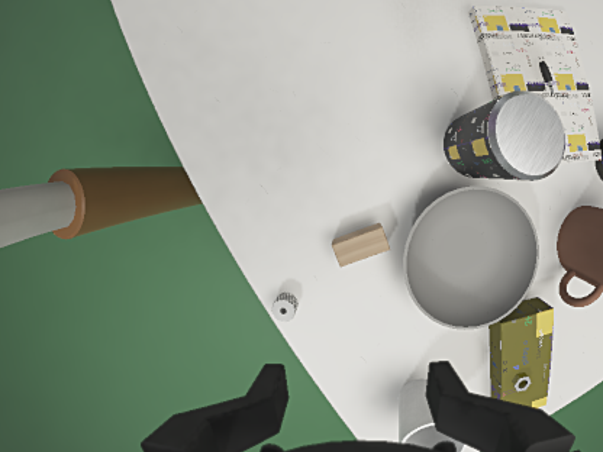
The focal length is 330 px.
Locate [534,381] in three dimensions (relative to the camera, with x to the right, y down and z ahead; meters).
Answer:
(0.268, 0.177, 0.289)

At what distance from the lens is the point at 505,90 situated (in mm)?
273

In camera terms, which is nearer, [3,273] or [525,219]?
[525,219]

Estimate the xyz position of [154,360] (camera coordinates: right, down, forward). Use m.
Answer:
(-0.575, 0.481, 1.115)

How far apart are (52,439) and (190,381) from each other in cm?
138.1

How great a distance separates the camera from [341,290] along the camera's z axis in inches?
13.58

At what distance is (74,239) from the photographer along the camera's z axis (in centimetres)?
109.1

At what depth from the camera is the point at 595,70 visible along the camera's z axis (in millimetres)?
262

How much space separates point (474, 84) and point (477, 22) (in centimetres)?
7.1

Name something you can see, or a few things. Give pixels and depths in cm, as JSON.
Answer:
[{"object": "can", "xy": [508, 139], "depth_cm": 18.8}, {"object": "box", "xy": [522, 352], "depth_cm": 28.6}, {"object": "block", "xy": [360, 245], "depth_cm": 30.6}, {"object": "bowl", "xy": [471, 258], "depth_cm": 31.6}, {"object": "nut", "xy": [522, 384], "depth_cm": 28.7}, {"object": "mug", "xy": [593, 249], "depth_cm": 23.3}]

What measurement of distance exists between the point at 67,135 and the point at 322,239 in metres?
1.213

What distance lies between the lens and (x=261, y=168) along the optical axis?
33.8 centimetres

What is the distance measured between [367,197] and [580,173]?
25.6cm

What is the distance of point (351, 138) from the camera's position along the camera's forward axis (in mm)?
321

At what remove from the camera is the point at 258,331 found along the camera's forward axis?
1.031m

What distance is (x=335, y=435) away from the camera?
3.478 ft

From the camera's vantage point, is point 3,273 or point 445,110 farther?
point 3,273

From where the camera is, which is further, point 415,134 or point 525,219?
point 415,134
